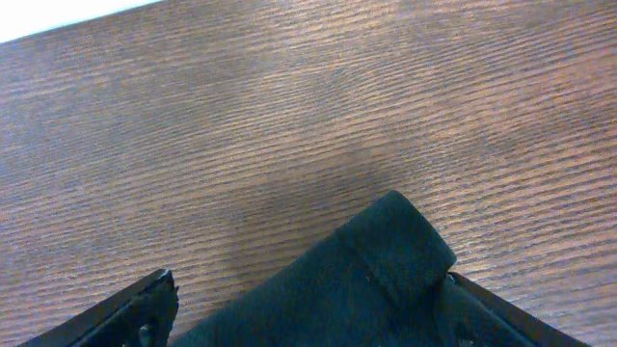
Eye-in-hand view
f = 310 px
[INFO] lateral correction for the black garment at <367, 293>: Right 0.8 in.
